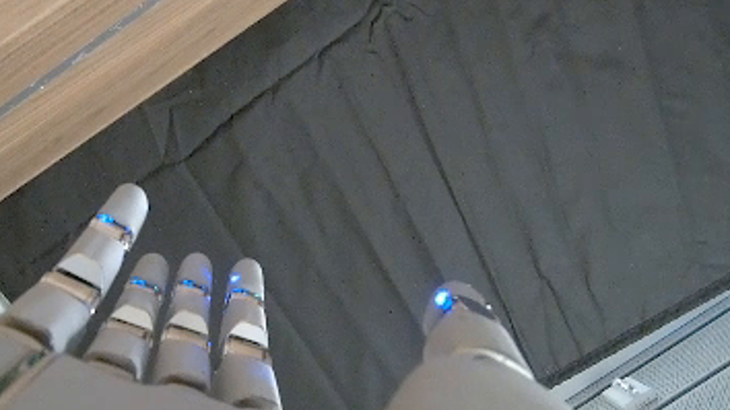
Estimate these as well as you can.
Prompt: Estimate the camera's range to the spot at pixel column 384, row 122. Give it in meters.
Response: approximately 0.839 meters

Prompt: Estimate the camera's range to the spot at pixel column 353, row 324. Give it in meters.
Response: approximately 0.888 meters

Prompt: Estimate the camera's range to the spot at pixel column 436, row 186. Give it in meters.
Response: approximately 0.891 meters

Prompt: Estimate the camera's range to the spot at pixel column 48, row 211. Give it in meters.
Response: approximately 0.675 meters

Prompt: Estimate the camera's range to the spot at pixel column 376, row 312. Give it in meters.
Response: approximately 0.897 meters

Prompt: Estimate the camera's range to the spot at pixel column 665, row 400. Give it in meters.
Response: approximately 1.777 meters

